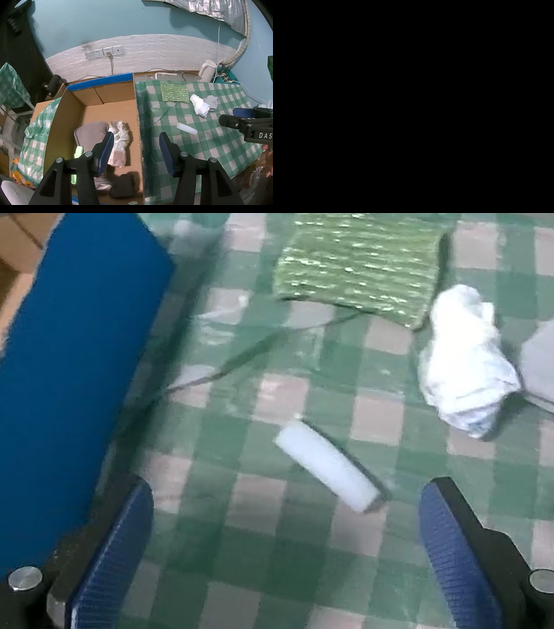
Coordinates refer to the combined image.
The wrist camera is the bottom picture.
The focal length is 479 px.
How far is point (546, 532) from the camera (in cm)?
23.9
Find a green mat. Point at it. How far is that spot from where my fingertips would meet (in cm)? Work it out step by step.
Where the fingertips would meet: at (287, 496), depth ≈ 12.9 cm
Green mat: at (359, 264), depth ≈ 31.4 cm
Ahead = object depth - fingertip depth = 31.4 - 12.9 = 18.5 cm
Right of the fingertips ≈ 5.0 cm
Down from the fingertips ≈ -10.3 cm
Total distance = √(ahead² + right² + down²) = √(18.5² + 5.0² + (-10.3)²) = 21.8 cm
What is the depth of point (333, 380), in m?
0.30
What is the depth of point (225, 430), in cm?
29.3
